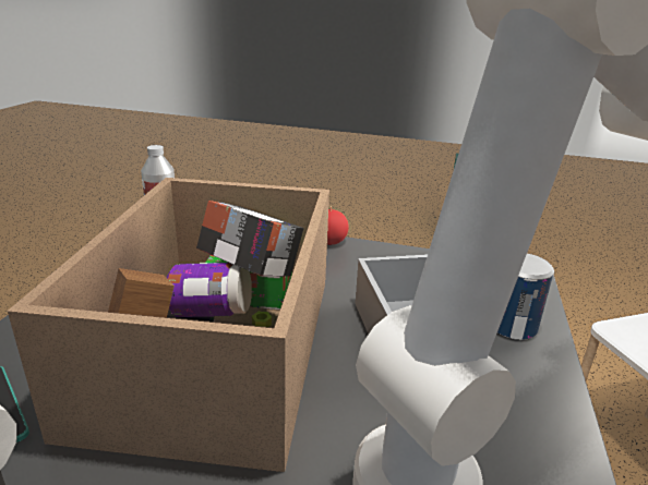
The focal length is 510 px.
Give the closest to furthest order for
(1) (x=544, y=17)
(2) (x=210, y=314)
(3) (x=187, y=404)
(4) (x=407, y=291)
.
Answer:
(1) (x=544, y=17) < (3) (x=187, y=404) < (2) (x=210, y=314) < (4) (x=407, y=291)

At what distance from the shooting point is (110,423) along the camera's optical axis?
20.77 inches

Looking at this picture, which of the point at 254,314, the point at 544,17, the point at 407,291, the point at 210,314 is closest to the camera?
the point at 544,17

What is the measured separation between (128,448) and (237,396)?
0.149 metres

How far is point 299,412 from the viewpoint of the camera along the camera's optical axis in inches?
23.84

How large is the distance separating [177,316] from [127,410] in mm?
183

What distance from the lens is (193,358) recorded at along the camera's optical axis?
1.565 ft

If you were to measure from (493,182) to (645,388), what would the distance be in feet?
6.763

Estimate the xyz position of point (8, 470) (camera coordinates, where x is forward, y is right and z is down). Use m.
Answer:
(0.522, -0.319, 0.230)

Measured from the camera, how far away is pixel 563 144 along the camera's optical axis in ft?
1.165

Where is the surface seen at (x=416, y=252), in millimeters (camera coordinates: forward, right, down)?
(988, 177, 19)

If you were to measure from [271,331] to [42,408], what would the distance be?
26.5 centimetres

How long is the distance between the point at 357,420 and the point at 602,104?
439 millimetres

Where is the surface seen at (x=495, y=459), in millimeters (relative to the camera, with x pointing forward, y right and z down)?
(554, 186, 235)

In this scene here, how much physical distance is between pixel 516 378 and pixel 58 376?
54.1 cm

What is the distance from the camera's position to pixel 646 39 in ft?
1.082

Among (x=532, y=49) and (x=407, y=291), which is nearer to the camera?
(x=532, y=49)

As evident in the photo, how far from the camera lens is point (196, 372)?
1.588 feet

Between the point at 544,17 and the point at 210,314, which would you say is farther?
the point at 210,314

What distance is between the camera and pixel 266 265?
0.644 meters

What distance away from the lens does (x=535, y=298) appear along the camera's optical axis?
0.711 metres

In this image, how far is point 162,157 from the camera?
101.8 cm
